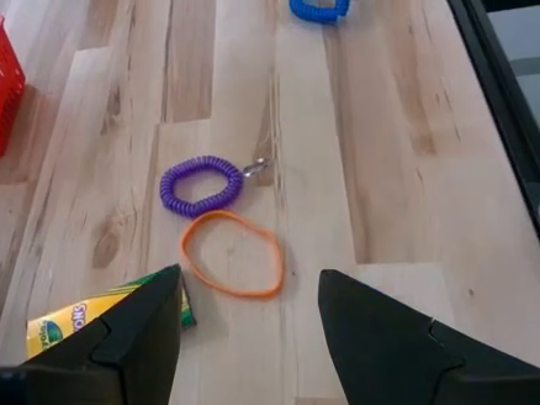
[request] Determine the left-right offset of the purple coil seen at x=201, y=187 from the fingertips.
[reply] 2cm left
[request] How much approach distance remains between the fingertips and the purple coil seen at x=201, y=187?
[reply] approximately 17cm
